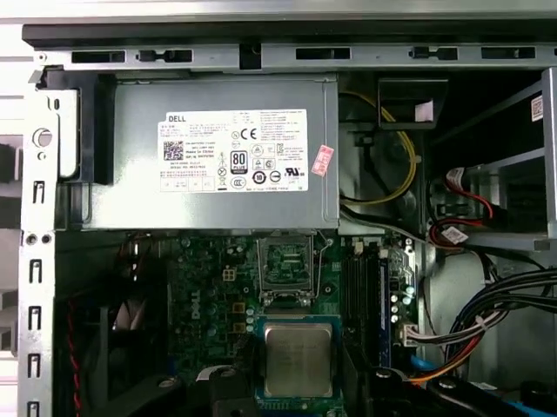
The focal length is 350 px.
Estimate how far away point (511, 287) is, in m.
0.249
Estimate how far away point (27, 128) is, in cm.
16.6
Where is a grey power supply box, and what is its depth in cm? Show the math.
Location: (218, 152)
Opposite edges: (114, 154), (335, 151)
Span in pixels = √((335 - 114)² + (154 - 151)²) = 221 px
True span ≈ 11.5 cm
Distance = focal length × true span / span in pixels = 350 × 11.5 / 221 = 18.2 cm
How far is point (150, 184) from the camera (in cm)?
17.8
